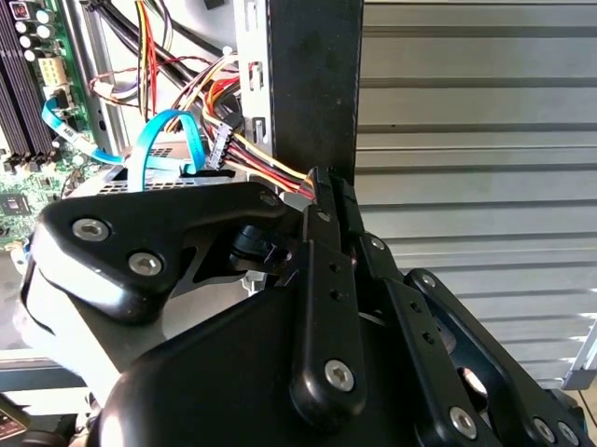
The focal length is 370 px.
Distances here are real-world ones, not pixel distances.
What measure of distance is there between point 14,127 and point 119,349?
30.9cm

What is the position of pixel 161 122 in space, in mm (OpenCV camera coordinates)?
(-64, -47, 174)

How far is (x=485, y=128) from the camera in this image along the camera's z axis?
339 mm

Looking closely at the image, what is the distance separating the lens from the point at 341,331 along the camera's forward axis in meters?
0.076

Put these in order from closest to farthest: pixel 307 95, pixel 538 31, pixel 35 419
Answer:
pixel 307 95, pixel 538 31, pixel 35 419

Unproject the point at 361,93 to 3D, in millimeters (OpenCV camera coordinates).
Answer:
(55, -111, 318)

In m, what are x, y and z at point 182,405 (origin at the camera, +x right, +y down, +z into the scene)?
(-0.017, 0.028, 0.056)

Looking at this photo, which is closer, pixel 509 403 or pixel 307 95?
pixel 509 403

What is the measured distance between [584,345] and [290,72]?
557 mm

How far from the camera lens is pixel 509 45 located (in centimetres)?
30.6

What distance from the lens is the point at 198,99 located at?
23.9 cm

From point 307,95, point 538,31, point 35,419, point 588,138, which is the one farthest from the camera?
point 35,419

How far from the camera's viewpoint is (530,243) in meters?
0.402

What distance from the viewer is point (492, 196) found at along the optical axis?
14.62 inches

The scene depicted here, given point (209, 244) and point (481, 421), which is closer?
point (481, 421)

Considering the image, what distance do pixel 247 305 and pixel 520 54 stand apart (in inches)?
13.57

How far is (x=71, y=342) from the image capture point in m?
0.073

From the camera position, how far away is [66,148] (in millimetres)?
305

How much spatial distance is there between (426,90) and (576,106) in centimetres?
14.3

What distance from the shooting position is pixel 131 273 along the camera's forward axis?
0.072m

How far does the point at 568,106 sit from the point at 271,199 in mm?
346

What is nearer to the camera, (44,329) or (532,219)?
(44,329)

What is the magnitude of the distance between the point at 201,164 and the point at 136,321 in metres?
0.163
